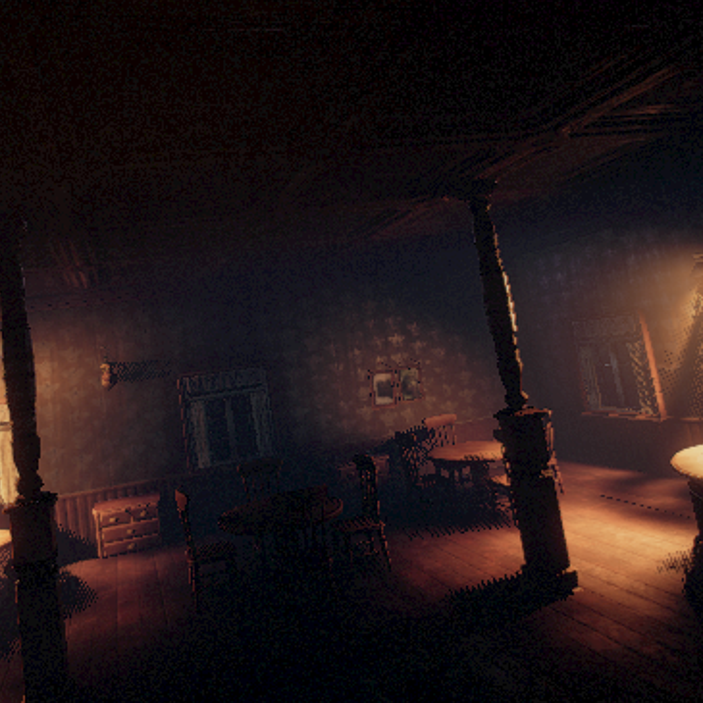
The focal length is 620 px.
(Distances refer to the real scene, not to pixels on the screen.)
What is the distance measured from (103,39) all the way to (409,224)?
19.5ft

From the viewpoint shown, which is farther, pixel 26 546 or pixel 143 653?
pixel 143 653

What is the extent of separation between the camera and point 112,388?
9.57 metres

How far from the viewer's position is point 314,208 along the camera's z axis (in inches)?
247

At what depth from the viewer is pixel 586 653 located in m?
5.21

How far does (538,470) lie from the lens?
630 centimetres

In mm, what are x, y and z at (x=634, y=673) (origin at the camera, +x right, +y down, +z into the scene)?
(1897, 2180, 4904)

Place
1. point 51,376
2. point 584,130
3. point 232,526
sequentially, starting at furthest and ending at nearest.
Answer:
point 51,376 > point 232,526 > point 584,130

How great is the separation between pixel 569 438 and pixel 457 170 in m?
7.46

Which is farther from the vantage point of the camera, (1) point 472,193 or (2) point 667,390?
(2) point 667,390

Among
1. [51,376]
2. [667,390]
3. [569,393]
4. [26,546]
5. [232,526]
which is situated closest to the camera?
[26,546]

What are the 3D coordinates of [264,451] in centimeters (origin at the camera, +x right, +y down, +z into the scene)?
(-149, 162, 1037)

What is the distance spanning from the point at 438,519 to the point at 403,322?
371 cm

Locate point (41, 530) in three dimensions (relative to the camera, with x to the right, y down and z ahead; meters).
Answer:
(-2.41, 1.38, 4.65)

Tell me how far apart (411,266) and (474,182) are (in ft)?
17.3

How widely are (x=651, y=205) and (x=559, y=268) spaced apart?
2.21 m

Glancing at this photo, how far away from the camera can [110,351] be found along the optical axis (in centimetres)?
957

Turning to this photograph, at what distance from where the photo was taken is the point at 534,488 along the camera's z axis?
6.26 meters

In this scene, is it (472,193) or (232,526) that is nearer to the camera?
(472,193)

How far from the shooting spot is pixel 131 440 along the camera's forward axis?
966cm

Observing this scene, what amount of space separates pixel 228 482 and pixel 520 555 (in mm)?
4731

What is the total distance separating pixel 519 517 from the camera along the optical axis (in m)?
6.46

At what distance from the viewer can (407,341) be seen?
37.7 ft
